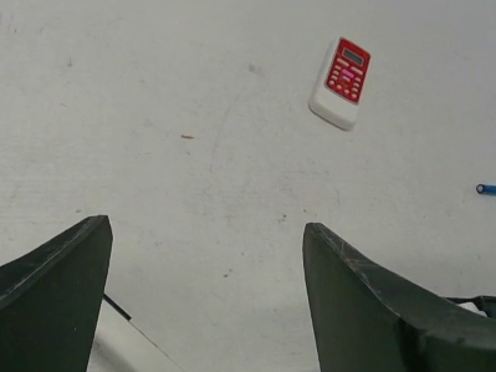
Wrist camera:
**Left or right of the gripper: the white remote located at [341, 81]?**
Right.

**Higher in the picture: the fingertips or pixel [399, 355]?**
The fingertips.

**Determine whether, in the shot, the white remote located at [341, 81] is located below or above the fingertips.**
Above.

